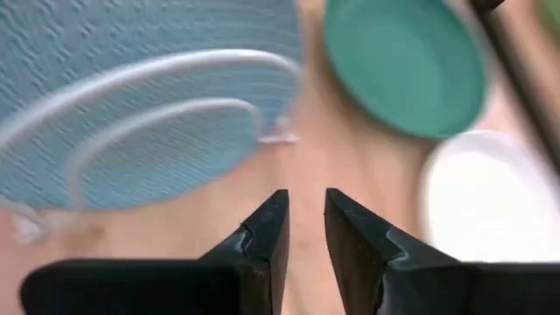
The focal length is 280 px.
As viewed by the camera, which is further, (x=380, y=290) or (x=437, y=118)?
(x=437, y=118)

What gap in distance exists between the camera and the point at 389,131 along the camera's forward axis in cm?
36.3

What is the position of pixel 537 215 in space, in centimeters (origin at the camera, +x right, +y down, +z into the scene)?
(35.4, 7.9, 38.8)

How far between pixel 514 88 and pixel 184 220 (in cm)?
53.1

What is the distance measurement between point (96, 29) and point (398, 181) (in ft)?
1.068

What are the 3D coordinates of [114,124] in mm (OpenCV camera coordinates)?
(-100, -20, 170)

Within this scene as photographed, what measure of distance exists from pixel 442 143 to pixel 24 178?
16.96 inches

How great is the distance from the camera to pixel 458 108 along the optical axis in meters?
0.378

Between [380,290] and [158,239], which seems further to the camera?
[158,239]

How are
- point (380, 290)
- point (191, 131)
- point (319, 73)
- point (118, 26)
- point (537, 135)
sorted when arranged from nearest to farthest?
1. point (380, 290)
2. point (118, 26)
3. point (191, 131)
4. point (319, 73)
5. point (537, 135)

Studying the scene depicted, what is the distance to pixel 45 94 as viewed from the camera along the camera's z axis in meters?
0.141

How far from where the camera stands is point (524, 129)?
432 millimetres

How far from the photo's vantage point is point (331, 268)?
291mm

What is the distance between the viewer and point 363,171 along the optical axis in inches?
13.21

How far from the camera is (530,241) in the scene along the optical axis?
371 millimetres

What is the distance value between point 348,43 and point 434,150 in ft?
0.594

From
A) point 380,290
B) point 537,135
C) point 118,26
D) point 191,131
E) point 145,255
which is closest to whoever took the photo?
point 380,290

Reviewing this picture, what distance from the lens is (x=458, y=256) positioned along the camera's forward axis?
0.332m

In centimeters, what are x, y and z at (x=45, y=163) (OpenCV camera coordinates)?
(-14.0, 0.3, 16.9)

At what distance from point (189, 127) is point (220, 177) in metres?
0.092

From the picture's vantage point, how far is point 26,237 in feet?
0.755

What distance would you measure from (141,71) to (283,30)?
9.1 centimetres

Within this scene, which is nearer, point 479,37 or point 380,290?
point 380,290
